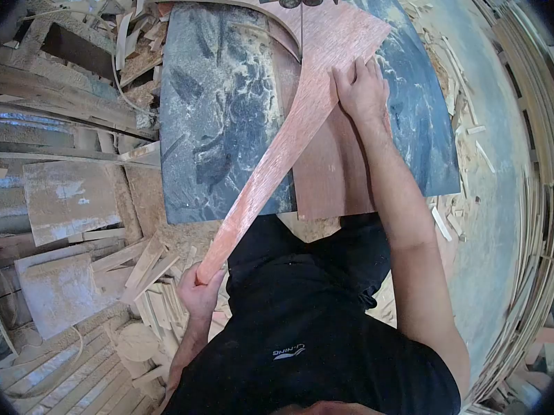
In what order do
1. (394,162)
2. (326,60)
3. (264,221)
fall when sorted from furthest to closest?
1. (264,221)
2. (326,60)
3. (394,162)

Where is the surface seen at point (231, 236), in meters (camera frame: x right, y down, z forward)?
(-0.086, 0.054, 0.393)

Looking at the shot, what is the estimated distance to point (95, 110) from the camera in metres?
0.475

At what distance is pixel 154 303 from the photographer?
3.517ft

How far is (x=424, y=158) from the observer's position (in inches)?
14.57

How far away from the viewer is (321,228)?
1.083 m

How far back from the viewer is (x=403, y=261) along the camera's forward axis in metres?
0.273

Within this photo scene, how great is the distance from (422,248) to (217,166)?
400 mm

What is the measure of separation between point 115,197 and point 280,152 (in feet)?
4.024

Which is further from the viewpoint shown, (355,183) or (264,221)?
(264,221)

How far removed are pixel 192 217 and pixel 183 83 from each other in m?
0.318

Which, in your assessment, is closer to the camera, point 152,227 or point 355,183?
point 355,183

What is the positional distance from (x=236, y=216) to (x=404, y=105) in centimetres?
42.5

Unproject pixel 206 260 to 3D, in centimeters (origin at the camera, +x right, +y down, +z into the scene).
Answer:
(-13.9, 10.6, 40.1)

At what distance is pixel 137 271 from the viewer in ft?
3.383

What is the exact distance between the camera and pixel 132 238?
1.118m

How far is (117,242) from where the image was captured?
3.476 ft

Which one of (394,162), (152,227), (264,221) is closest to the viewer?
(394,162)

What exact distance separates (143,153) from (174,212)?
0.884 feet

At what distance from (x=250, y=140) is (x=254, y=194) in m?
0.112

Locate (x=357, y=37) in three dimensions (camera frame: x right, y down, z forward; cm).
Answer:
(17.7, -36.8, 32.7)

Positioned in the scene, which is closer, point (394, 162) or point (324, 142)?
point (394, 162)

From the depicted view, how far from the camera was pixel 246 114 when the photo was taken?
0.404 meters
